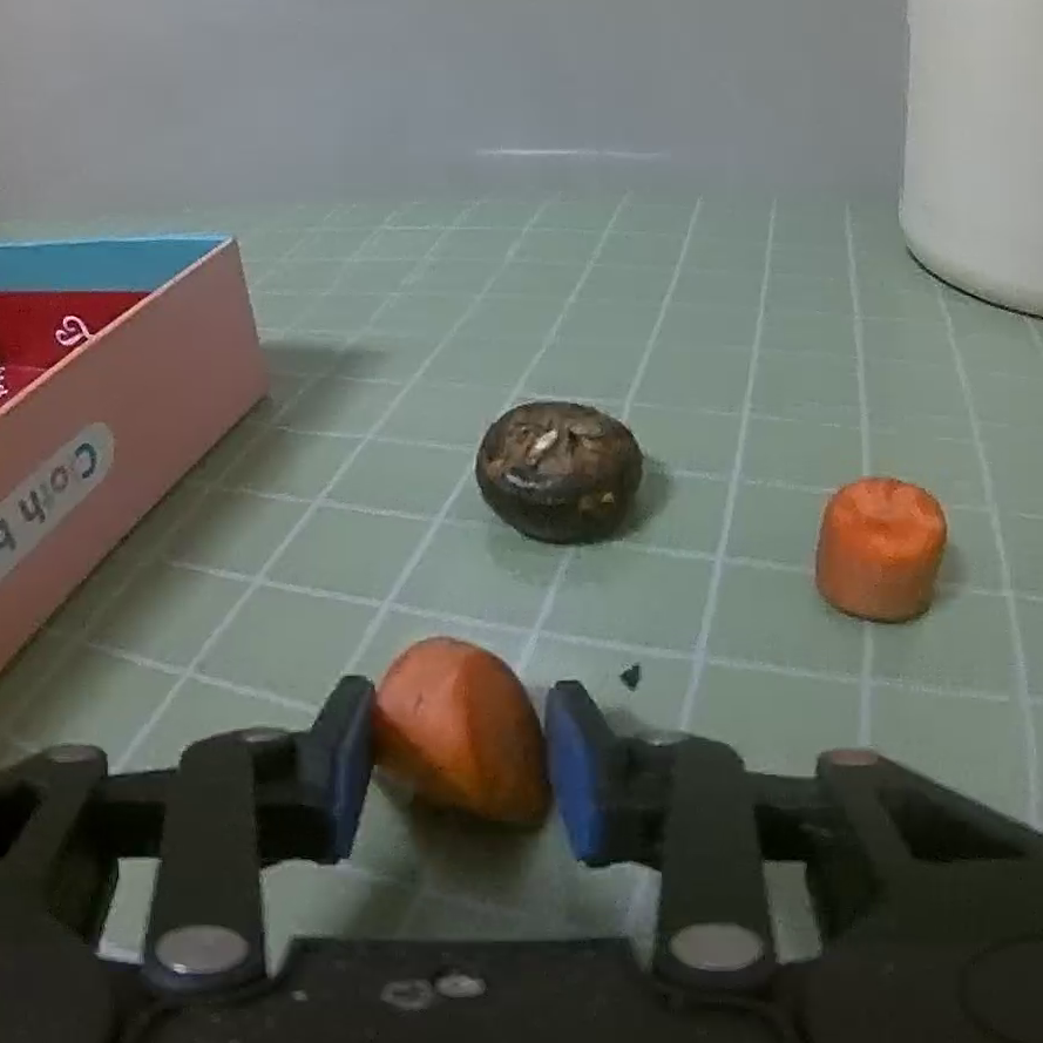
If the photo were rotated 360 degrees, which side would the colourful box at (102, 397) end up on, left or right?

left

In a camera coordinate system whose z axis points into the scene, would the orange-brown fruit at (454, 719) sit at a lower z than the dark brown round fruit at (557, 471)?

yes

